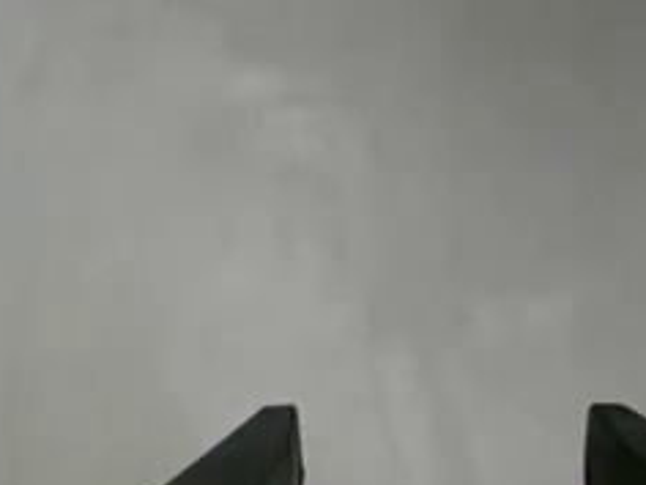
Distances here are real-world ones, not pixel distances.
> How far would I have to move to get from the spot at (146, 253) to the spot at (507, 483) in a straight line?
3.5 in
> What is the direct line distance between the spot at (477, 239) and the spot at (584, 143)?
1.6 in
> Which one is more distant from the lens: the spot at (507, 483) or the spot at (518, 215)?
The spot at (518, 215)
> What's the depth to the spot at (584, 143)?
8.6 in
> Quick check: how far is the spot at (272, 152) from the spot at (584, 206)?
2.9 in
